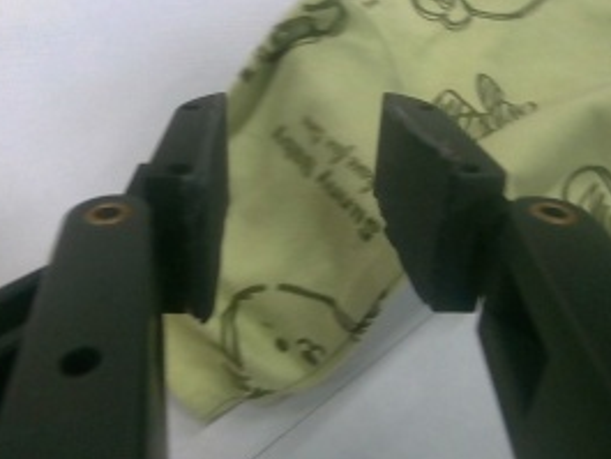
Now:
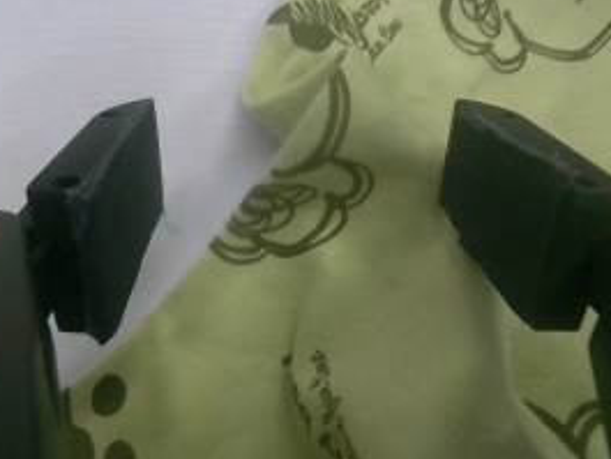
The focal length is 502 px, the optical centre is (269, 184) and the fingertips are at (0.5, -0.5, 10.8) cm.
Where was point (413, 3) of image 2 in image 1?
out of view
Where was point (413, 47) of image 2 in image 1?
[388, 16]
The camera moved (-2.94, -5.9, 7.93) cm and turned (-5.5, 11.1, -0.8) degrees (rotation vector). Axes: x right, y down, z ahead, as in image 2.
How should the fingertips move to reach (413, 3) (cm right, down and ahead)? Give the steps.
In image 1: out of view, so can't triangulate
Estimated depth ≈ 15.8 cm
Right of the camera = (x − centre x) × depth ÷ focal length = (413 − 269) × 15.8 ÷ 502 = 4.5 cm
Down from the camera = (y − centre y) × depth ÷ focal length = (3 − 184) × 15.8 ÷ 502 = -5.7 cm
Offset = (right, down, depth) − fingertips = (4.5, -5.7, 15.8) − (0.5, -0.5, 10.8) = (4.0, -5.2, 5.0) cm
Between the fingers? no
